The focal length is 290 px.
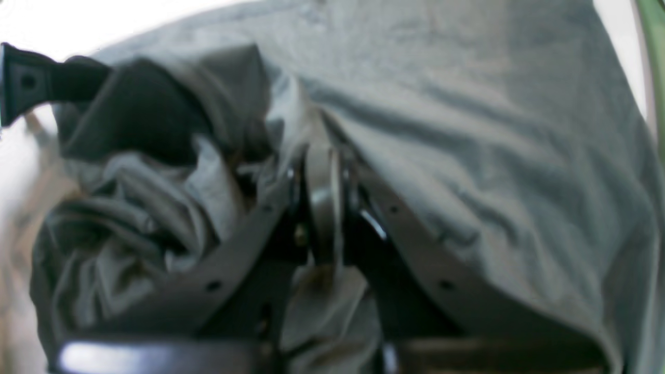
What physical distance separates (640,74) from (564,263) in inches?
6.31

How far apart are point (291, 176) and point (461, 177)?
13.3 centimetres

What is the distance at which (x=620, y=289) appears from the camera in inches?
6.20

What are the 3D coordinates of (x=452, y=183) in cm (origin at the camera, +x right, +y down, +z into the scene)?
(7.9, -0.3, 18.8)

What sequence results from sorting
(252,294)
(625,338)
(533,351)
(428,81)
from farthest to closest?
(428,81)
(625,338)
(252,294)
(533,351)

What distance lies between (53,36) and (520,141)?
17.93 inches

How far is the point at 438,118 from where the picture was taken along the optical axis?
0.659 ft

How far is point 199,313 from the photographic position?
0.049m

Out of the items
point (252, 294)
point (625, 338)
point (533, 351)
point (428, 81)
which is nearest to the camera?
point (533, 351)

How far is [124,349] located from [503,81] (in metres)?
0.267

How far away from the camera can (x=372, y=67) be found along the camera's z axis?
22.9 centimetres

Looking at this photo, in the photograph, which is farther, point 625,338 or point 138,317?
point 625,338

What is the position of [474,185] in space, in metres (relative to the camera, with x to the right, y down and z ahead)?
(0.093, -0.002, 0.187)

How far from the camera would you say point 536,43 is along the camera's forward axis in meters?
0.229

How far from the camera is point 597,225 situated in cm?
17.1

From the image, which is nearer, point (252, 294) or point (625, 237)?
point (252, 294)

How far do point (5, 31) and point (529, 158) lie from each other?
20.94 inches

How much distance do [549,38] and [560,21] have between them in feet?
0.059

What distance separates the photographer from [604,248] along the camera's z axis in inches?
6.53

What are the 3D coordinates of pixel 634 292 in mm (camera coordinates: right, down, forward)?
(167, 59, 155)

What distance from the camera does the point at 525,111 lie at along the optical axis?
19.9 cm

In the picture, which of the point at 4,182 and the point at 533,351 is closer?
the point at 533,351

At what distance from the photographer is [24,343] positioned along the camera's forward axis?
0.193m
